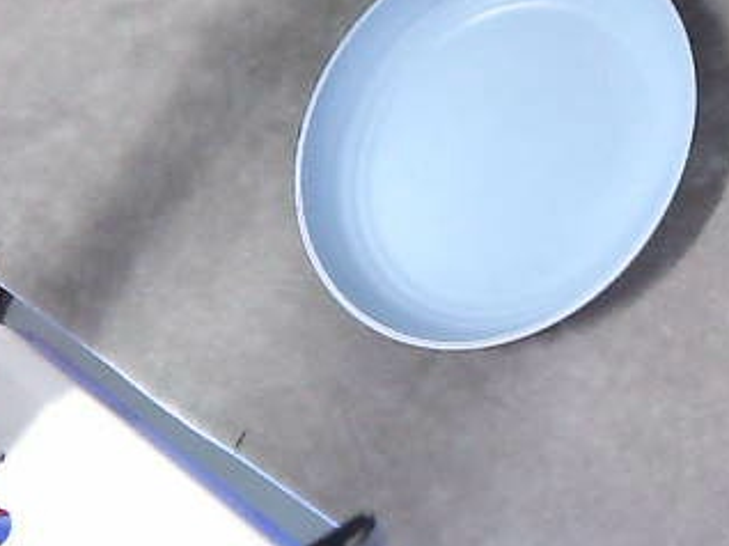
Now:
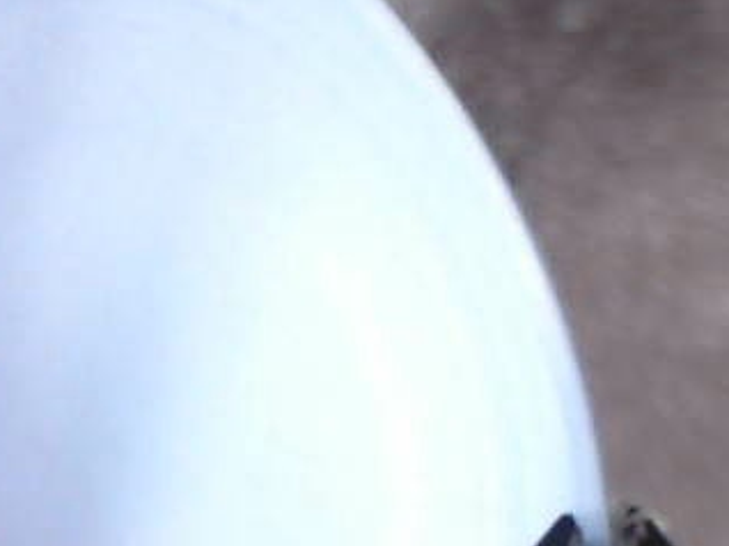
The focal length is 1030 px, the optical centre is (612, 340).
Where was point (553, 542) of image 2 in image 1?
on the gripper
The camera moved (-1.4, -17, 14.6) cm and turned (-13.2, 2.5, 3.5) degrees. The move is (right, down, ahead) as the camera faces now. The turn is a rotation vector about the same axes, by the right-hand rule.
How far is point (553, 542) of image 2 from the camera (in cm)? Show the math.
In image 1: it moves with the camera, so can't triangulate
Depth by eye: about 11.9 cm
